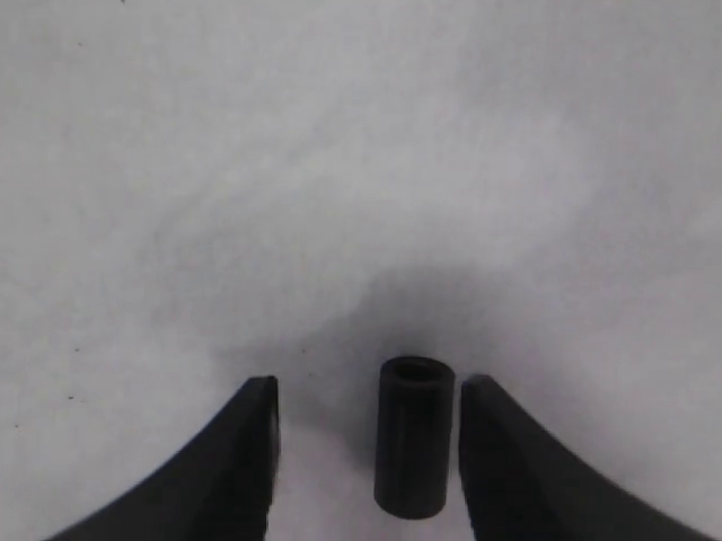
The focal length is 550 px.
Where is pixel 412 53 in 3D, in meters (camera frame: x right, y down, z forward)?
(0.010, -0.046, 0.131)

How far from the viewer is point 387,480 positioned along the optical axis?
134 millimetres

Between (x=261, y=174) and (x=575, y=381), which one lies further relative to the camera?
(x=575, y=381)

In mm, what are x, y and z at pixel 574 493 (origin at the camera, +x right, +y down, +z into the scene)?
(27, 32, 73)

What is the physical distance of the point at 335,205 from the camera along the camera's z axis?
0.456ft

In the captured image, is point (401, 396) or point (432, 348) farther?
point (432, 348)

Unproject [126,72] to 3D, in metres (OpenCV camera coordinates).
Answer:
(-0.055, -0.040, 0.127)

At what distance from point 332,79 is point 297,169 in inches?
0.90

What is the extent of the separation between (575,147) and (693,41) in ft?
0.121

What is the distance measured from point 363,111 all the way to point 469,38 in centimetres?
3.0

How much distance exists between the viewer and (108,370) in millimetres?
145

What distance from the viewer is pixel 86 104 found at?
12.8cm

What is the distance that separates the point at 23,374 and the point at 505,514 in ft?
0.407

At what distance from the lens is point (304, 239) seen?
14.1 cm

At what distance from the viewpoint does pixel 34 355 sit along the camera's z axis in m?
0.143

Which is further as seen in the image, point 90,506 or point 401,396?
point 90,506

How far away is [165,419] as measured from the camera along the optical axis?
15.0 centimetres

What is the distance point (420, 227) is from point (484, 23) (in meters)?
0.051

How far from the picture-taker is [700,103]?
14.0 cm

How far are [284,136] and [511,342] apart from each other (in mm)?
82

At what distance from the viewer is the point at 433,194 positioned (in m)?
0.140
